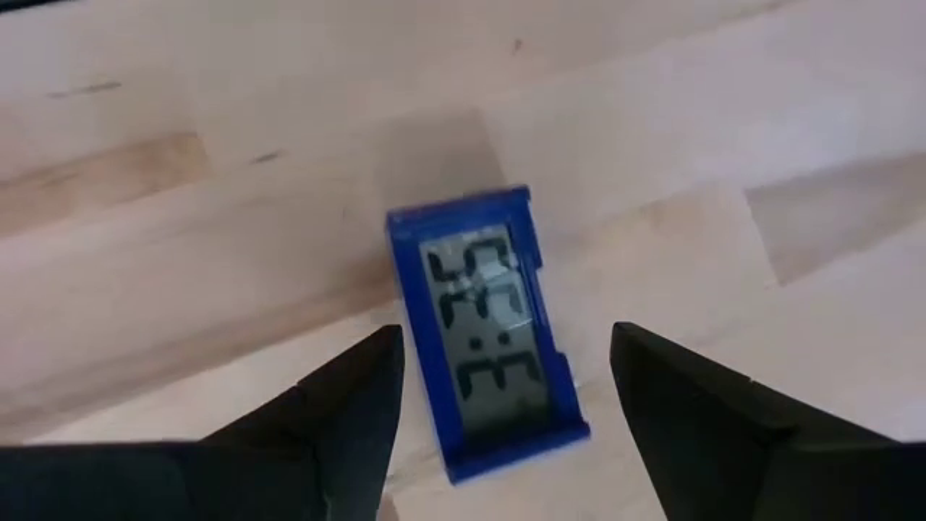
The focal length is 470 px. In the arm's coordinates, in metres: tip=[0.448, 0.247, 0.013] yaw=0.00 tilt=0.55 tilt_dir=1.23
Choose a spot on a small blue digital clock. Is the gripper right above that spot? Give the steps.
Small blue digital clock: pixel (502, 400)
Spot straight below the gripper: (517, 340)
Error right in the image ≈ -0.004 m
Error up in the image ≈ -0.014 m
Image right, in the arm's axes = (cos(yaw), sin(yaw)) = (cos(0.00), sin(0.00)) = (1.000, 0.000)
Image up, in the arm's axes = (-sin(yaw), cos(yaw)) = (0.000, 1.000)
Move = error right × image right + error up × image up = -0.004 × (1.000, 0.000) + (-0.014) × (0.000, 1.000) = (-0.004, -0.014) m
New position = tip + move = (0.448, 0.247) + (-0.004, -0.014) = (0.444, 0.233) m
Distance to move = √((-0.004)² + (-0.014)²) = 0.015 m
Lined up (within 0.02 m)? 0.015 < 0.02, so yes
